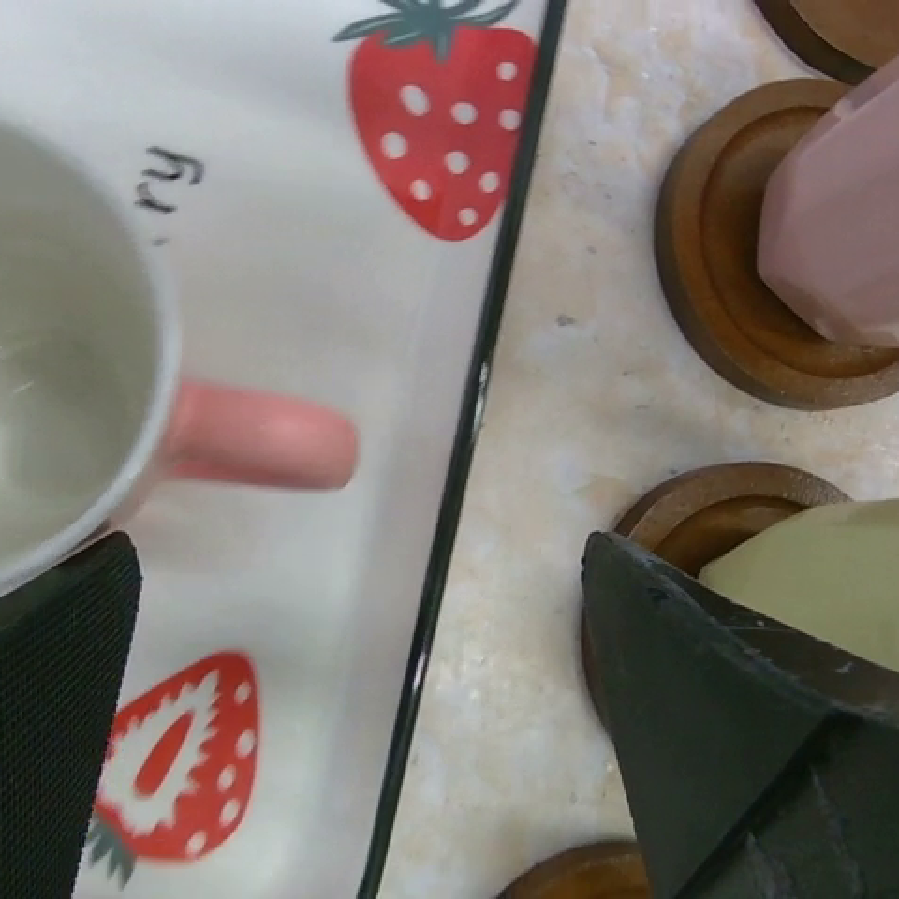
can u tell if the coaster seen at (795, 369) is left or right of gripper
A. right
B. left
A. right
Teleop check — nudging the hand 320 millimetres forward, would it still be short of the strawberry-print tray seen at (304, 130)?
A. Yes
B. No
B. No
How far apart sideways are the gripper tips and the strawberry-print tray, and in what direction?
Left by 17 millimetres.
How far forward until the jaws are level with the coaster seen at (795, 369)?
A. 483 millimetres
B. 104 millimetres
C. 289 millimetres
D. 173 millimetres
B. 104 millimetres
